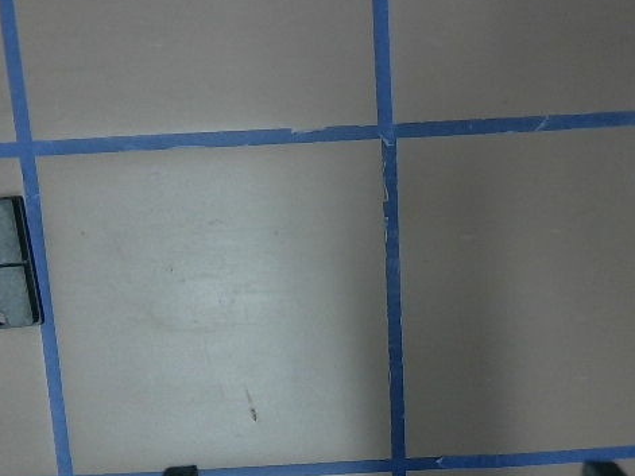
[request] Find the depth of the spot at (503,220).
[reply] Seen from the camera, the spot at (503,220) lies at a depth of 16.7 inches.
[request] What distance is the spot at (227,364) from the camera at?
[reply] The spot at (227,364) is at a depth of 17.4 inches.
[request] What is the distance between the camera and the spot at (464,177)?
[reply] Relative to the camera, the spot at (464,177) sits at a depth of 16.6 inches.
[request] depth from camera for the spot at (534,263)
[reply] The estimated depth of the spot at (534,263) from the camera is 16.9 inches.
